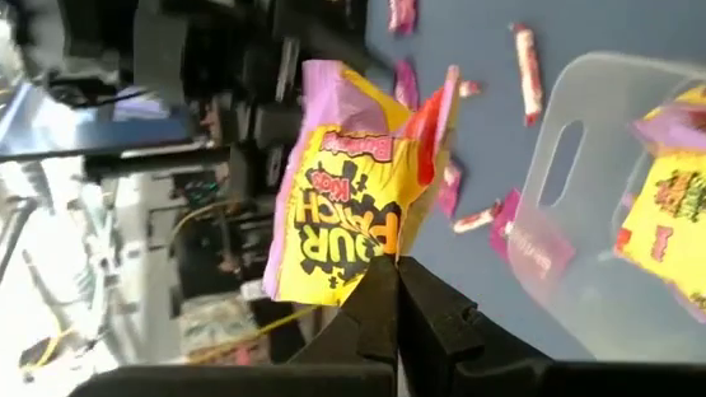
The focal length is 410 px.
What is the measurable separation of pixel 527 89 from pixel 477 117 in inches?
3.20

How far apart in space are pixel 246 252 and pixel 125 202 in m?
1.38

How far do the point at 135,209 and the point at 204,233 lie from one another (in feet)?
2.50

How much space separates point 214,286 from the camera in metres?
4.55

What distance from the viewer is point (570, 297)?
0.24 metres

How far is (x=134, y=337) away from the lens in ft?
14.10

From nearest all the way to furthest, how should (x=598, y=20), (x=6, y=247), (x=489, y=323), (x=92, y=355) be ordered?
(x=489, y=323) < (x=598, y=20) < (x=6, y=247) < (x=92, y=355)

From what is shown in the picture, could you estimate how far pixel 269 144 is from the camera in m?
0.27

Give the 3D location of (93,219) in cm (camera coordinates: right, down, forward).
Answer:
(-269.2, 21.8, 433.1)

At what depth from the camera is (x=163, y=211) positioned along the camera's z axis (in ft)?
15.07

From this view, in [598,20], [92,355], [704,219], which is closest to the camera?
[704,219]

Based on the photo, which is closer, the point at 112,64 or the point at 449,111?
the point at 449,111

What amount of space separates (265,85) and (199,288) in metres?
4.65

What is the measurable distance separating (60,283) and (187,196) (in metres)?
1.46

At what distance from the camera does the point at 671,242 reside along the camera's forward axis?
196mm

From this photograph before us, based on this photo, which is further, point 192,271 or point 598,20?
point 192,271

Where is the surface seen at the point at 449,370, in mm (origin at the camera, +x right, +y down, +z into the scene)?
(15, 26, 62)

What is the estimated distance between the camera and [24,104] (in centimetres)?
101.8

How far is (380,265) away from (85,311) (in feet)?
16.51

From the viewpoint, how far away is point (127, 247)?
4423 millimetres

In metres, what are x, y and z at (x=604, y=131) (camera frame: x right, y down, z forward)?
(0.142, -0.038, 0.228)

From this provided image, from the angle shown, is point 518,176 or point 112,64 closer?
point 112,64

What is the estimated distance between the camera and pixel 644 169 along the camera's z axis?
0.812 ft
